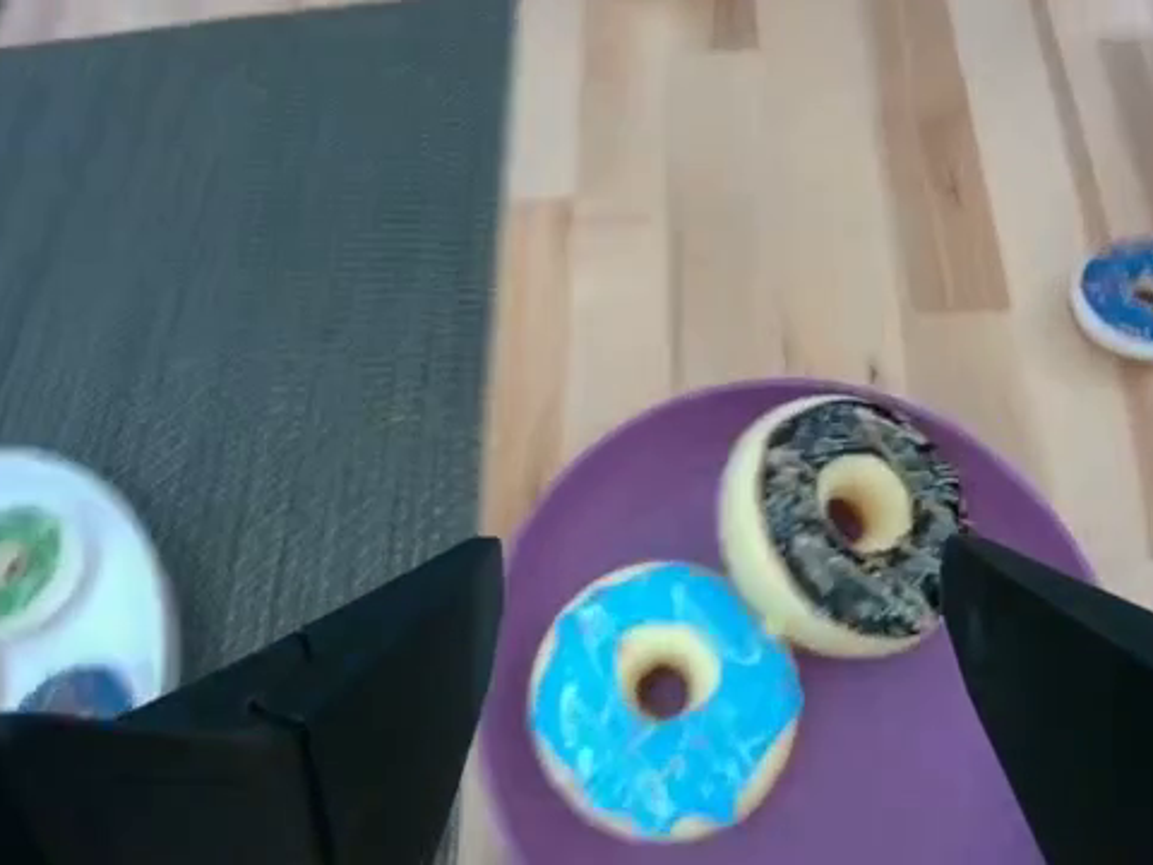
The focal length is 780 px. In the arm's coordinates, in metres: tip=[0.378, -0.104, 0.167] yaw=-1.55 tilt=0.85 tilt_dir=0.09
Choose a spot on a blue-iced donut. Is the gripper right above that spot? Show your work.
Blue-iced donut: pixel (664, 779)
Where the gripper would land: (733, 724)
Offset right in the image ≈ -0.020 m
Offset up in the image ≈ -0.014 m
Image right, in the arm's axes = (cos(yaw), sin(yaw)) = (cos(-1.55), sin(-1.55)) = (0.021, -1.000)
Image up, in the arm's axes = (-sin(yaw), cos(yaw)) = (1.000, 0.021)
Move = offset right * image right + offset up * image up = -0.020 * (0.021, -1.000) + (-0.014) * (1.000, 0.021) = (-0.014, 0.020) m
Goal = tip + move = (0.378, -0.104) + (-0.014, 0.020) = (0.364, -0.084) m
Distance to move = sqrt((-0.014)^2 + 0.020^2) = 0.024 m
Lined up (within 0.02 m)? 0.024 >= 0.02, so no
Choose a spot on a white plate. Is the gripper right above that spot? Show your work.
White plate: pixel (109, 628)
Where the gripper would land: (733, 724)
Offset right in the image ≈ -0.228 m
Offset up in the image ≈ 0.041 m
Image right, in the arm's axes = (cos(yaw), sin(yaw)) = (cos(-1.55), sin(-1.55)) = (0.021, -1.000)
Image up, in the arm's axes = (-sin(yaw), cos(yaw)) = (1.000, 0.021)
Move = offset right * image right + offset up * image up = -0.228 * (0.021, -1.000) + 0.041 * (1.000, 0.021) = (0.036, 0.229) m
Goal = tip + move = (0.378, -0.104) + (0.036, 0.229) = (0.414, 0.125) m
Distance to move = sqrt(0.036^2 + 0.229^2) = 0.232 m
Lined up (within 0.02 m)? 0.232 >= 0.02, so no
